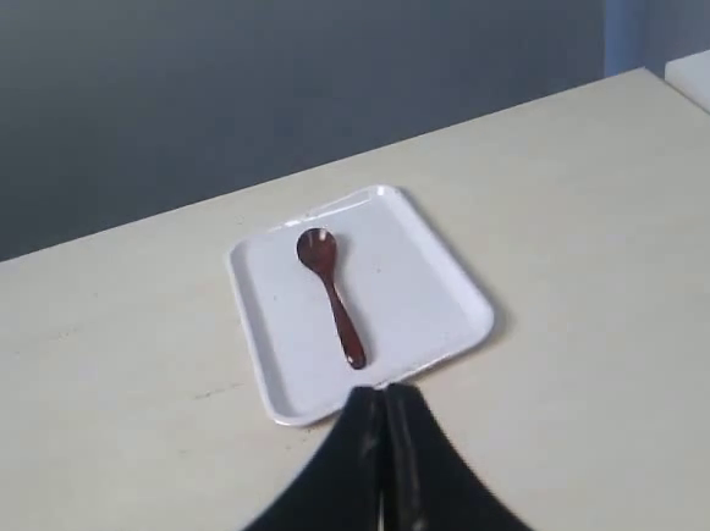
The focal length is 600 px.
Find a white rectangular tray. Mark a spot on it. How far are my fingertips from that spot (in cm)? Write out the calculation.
Where the fingertips would meet: pixel (386, 427), depth ≈ 12.0 cm
White rectangular tray: pixel (419, 311), depth ≈ 51.2 cm
Forward = object depth - fingertip depth = 51.2 - 12.0 = 39.2 cm
Right of the fingertips ≈ 2.6 cm
Down from the fingertips ≈ 0.6 cm
Straight-line distance = √(forward² + right² + down²) = √(39.2² + 2.6² + 0.6²) = 39.3 cm
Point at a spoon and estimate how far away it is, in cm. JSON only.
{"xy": [315, 247], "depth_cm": 59.2}
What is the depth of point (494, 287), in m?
0.52
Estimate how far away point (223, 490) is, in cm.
43.5
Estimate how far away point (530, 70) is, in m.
0.96
